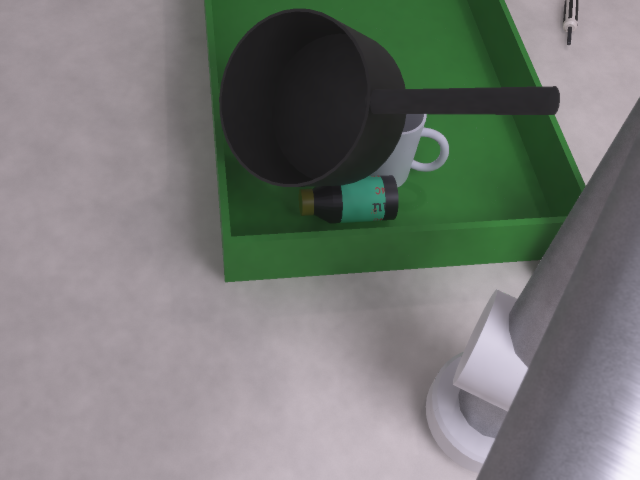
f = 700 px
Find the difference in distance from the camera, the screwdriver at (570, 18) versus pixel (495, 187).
6.8 inches.
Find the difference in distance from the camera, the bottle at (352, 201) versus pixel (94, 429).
4.6 inches.
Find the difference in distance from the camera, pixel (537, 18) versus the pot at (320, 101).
11.4 inches.
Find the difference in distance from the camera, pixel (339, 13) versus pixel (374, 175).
7.6 inches.
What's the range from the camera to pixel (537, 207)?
33.0 inches.
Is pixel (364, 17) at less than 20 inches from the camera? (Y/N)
N.
